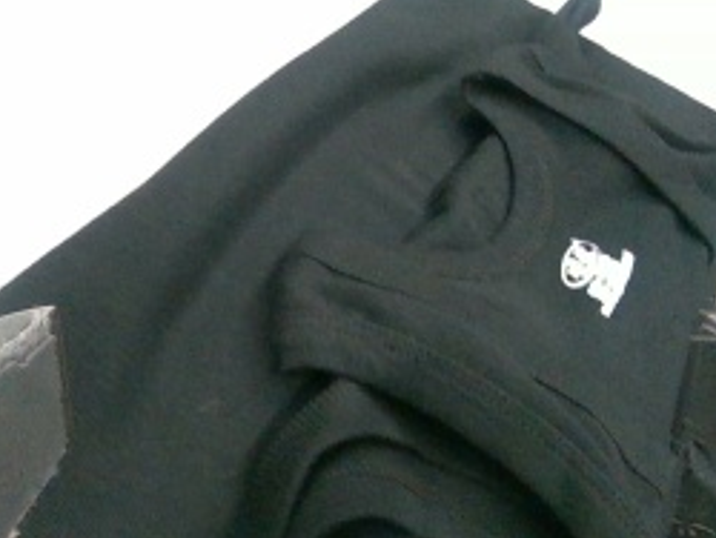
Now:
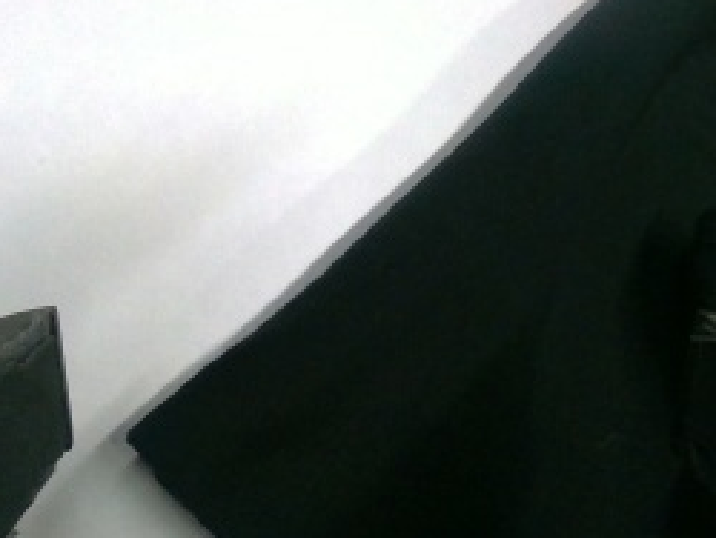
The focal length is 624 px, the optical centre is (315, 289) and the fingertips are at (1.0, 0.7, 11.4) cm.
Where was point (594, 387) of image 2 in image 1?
[207, 367]
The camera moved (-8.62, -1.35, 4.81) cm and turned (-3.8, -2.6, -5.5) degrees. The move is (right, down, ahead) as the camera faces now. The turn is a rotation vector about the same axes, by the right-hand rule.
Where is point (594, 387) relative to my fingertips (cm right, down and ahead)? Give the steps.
Match in image 1: (207, 367)
Lens distortion: small
Corrected for the turn = (207, 367) rotated by (3.8, 2.6, 5.5) degrees = (232, 316)
Disparity in x = 232 - 594 = -362 px
Pixels from centre = 232 - 315 = -83 px
Depth = (focal length × move right - pixels from centre × move ahead) / disparity = (624 × (-8.62) - (-83) × 4.81) / (-362) = (-5378.88 - (-399.23)) / (-362) = -4979.65 / (-362) = 13.8 cm
Right of the camera = (x - centre x) × depth / focal length = (594 - 315) × 13.8 / 624 = 6.2 cm
Down from the camera = (y - centre y) × depth / focal length = (387 - 289) × 13.8 / 624 = 2.2 cm
Offset = (right, down, depth) - fingertips = (6.2, 2.2, 13.8) - (1.0, 0.7, 11.4) = (5.2, 1.5, 2.4) cm
Would closing now pinch that exact spot? no
